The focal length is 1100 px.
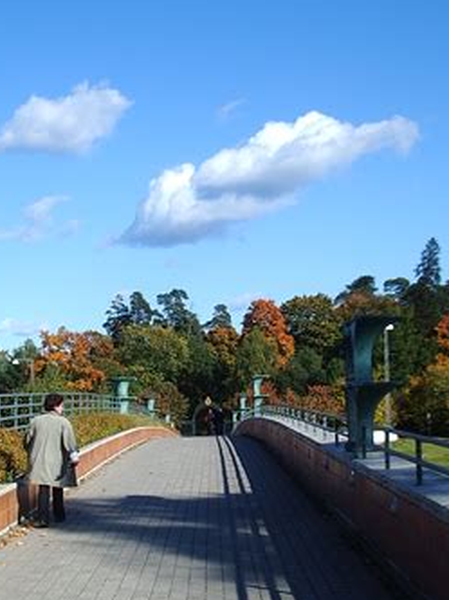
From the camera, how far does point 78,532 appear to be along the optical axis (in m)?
12.6

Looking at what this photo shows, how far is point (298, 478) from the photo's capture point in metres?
19.3

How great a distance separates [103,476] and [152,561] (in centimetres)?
1014

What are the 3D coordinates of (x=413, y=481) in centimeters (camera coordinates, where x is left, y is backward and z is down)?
(-170, -988, 164)

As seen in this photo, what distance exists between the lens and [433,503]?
8191mm

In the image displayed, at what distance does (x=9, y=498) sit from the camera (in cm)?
1232

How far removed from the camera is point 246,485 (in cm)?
1871

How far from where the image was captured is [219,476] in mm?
20726

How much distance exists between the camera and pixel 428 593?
8.33 meters

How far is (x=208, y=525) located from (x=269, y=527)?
0.78 metres

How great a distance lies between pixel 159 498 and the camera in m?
16.6

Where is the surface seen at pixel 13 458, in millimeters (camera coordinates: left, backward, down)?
(2632, -13568, 1981)

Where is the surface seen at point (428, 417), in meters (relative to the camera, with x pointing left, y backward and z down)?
(-13.78, -75.02, 7.98)

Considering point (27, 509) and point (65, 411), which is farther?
point (65, 411)

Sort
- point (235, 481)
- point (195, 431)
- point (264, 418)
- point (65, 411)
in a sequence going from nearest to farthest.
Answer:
point (235, 481) → point (65, 411) → point (264, 418) → point (195, 431)

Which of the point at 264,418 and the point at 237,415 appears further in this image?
the point at 237,415

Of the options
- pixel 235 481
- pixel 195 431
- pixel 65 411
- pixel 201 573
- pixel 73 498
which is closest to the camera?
pixel 201 573

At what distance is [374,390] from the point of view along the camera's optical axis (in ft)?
43.2

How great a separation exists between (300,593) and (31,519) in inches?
197

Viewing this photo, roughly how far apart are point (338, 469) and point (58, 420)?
3814 millimetres

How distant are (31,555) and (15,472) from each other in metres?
2.92

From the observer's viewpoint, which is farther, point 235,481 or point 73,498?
point 235,481

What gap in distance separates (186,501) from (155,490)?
1.87 metres
